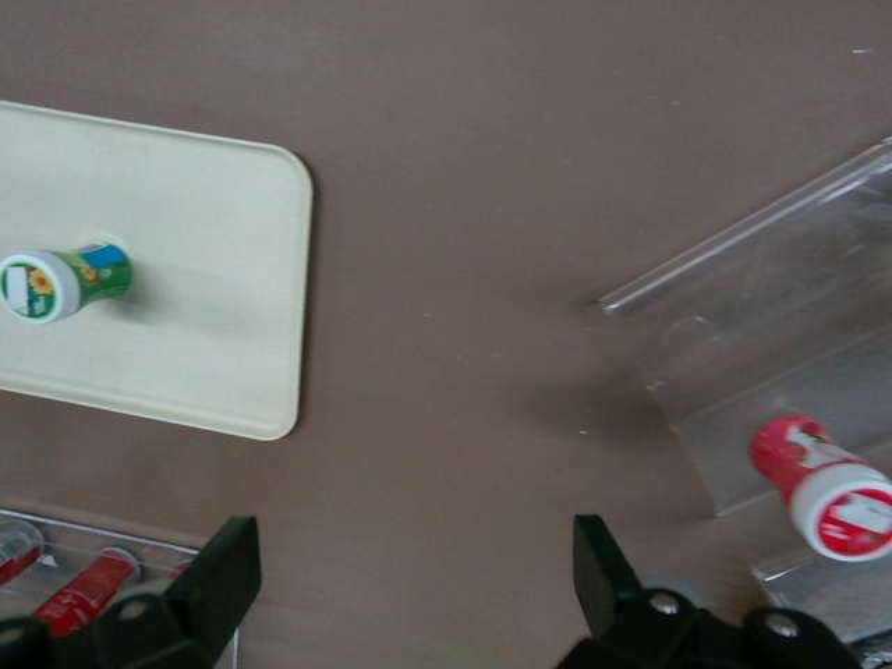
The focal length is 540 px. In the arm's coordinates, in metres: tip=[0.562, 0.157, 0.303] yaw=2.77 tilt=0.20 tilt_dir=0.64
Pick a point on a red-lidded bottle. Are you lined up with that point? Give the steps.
Red-lidded bottle: at (823, 491)
Where the gripper would land: (480, 289)
Offset right in the image ≈ 0.199 m
Offset up in the image ≈ -0.078 m
Image right, in the arm's axes = (cos(yaw), sin(yaw)) = (cos(2.77), sin(2.77)) = (-0.932, 0.363)
Image up, in the arm's axes = (-sin(yaw), cos(yaw)) = (-0.363, -0.932)
Move = offset right × image right + offset up × image up = 0.199 × (-0.932, 0.363) + (-0.078) × (-0.363, -0.932) = (-0.157, 0.145) m
New position = tip + move = (0.562, 0.157) + (-0.157, 0.145) = (0.405, 0.302) m
Distance to move = √((-0.157)² + 0.145²) = 0.214 m
Lined up (within 0.02 m)? 0.214 ≥ 0.02, so no
